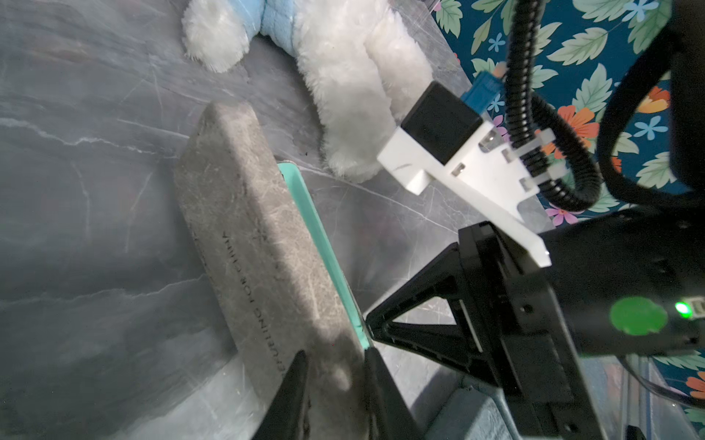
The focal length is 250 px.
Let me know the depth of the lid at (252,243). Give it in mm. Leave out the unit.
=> 108
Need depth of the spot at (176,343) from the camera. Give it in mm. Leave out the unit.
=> 132
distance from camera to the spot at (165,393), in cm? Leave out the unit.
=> 12.4
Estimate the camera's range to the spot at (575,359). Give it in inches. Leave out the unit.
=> 3.5
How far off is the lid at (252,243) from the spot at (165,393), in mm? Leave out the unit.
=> 89
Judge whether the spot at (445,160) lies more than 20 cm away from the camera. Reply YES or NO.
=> NO
